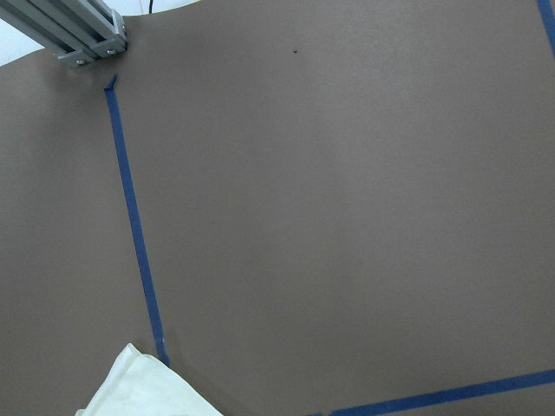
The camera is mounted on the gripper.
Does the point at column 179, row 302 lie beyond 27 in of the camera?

no

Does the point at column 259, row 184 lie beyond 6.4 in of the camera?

yes

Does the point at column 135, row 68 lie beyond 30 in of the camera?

no

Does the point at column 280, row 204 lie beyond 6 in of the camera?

yes

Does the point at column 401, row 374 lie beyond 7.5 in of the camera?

yes

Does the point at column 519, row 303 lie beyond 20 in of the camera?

no

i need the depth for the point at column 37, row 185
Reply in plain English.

From the lens, the point at column 37, row 185 is about 15.8 in away.

